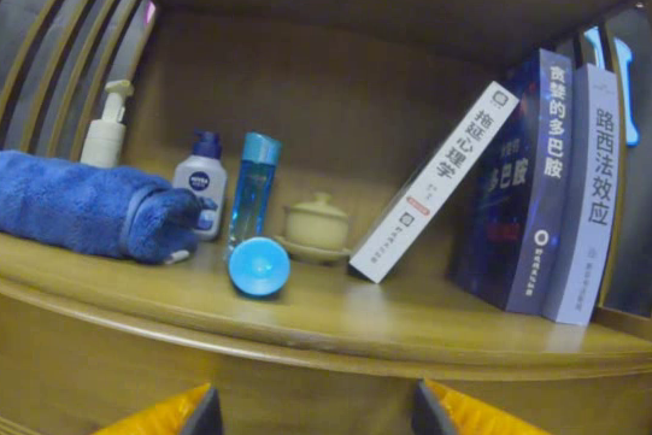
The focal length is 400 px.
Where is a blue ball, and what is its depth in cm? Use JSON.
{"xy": [259, 266], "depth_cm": 20.8}
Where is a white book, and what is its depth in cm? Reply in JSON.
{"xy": [433, 182], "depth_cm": 33.4}
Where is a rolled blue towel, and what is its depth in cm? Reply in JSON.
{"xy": [81, 207], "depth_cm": 20.5}
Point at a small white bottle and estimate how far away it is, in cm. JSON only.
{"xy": [200, 180], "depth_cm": 42.1}
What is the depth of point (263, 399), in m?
0.15
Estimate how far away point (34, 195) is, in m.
0.20
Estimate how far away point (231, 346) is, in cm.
14.9
